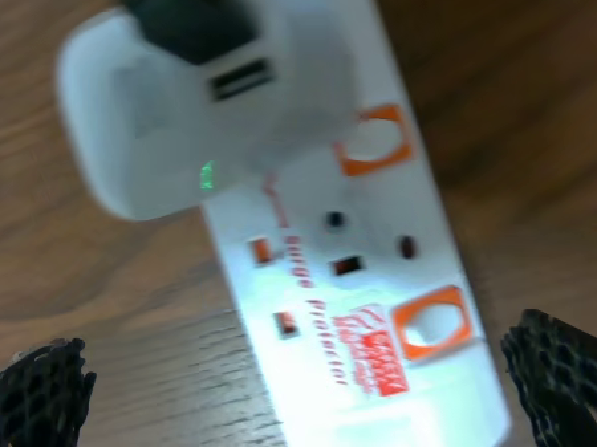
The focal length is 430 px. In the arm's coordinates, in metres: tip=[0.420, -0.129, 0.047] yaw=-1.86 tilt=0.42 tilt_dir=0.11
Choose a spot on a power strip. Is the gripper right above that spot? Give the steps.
Power strip: at (334, 243)
Where the gripper would land: (299, 319)
Offset right in the picture: about 0.010 m
Offset up in the picture: about 0.024 m
Picture right, in the arm's axes = (cos(yaw), sin(yaw)) = (cos(-1.86), sin(-1.86)) = (-0.285, -0.958)
Picture up, in the arm's axes = (-sin(yaw), cos(yaw)) = (0.958, -0.285)
Move = offset right * picture right + offset up * picture up = 0.010 * (-0.285, -0.958) + 0.024 * (0.958, -0.285) = (0.020, -0.016) m
Goal = tip + move = (0.420, -0.129) + (0.020, -0.016) = (0.440, -0.145) m
Length of the move = sqrt(0.020^2 + (-0.016)^2) = 0.026 m
Lined up (within 0.02 m)? 0.026 >= 0.02, so no
